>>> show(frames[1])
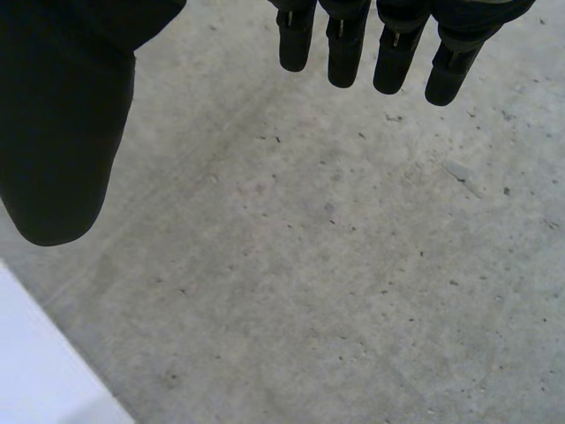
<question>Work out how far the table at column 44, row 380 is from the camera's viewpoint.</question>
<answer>Approximately 0.418m.</answer>
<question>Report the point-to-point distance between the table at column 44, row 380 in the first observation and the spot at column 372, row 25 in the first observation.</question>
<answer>Approximately 0.673m.</answer>
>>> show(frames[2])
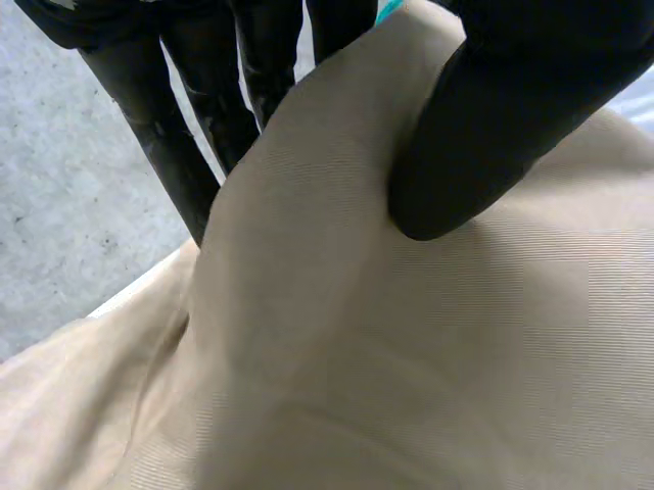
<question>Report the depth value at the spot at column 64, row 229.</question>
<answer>Approximately 0.604m.</answer>
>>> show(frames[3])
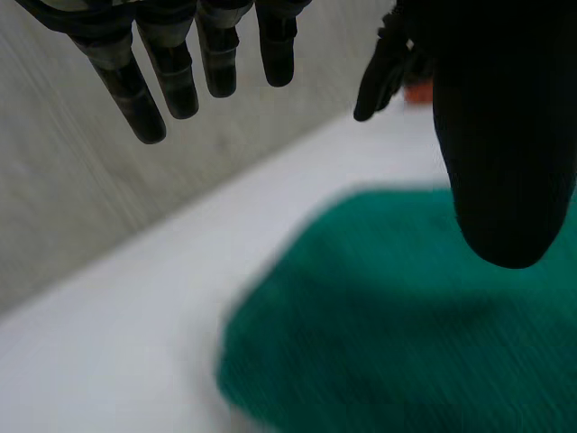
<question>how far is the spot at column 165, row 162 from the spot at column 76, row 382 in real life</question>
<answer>Approximately 0.392m.</answer>
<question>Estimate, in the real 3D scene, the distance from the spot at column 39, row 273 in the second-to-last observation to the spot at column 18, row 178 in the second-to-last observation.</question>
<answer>Approximately 0.139m.</answer>
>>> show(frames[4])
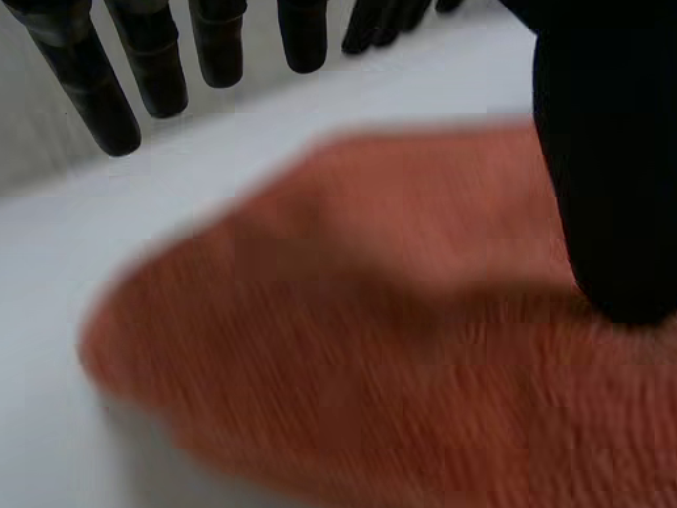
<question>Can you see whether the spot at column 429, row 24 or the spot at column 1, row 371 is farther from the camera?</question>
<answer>The spot at column 429, row 24.</answer>
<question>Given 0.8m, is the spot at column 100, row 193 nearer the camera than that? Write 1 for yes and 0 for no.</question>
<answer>1</answer>
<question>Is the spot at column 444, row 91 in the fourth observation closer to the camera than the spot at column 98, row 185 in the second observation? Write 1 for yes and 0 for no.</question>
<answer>1</answer>
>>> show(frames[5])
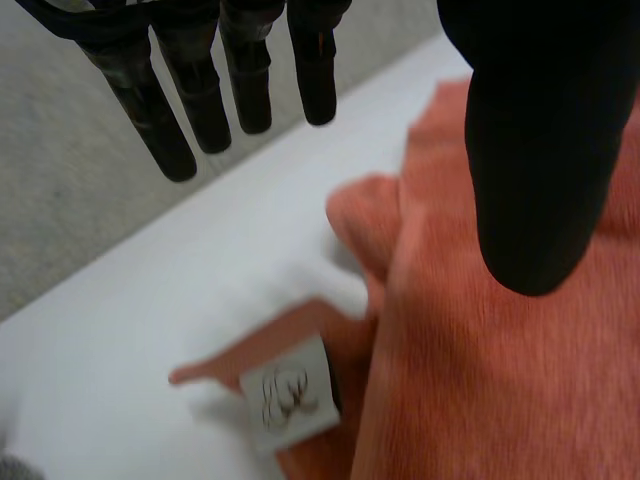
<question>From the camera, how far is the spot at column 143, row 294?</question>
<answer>Approximately 0.430m.</answer>
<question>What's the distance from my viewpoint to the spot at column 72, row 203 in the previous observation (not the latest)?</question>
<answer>Approximately 0.499m.</answer>
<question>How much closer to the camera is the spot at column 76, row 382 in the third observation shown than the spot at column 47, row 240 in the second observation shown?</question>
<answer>0.266m.</answer>
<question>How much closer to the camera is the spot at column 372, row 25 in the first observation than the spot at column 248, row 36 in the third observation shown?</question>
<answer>0.132m.</answer>
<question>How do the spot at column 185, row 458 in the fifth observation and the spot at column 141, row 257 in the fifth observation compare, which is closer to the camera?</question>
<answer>The spot at column 185, row 458 in the fifth observation.</answer>
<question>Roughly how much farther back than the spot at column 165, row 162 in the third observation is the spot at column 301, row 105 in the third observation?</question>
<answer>Approximately 0.141m.</answer>
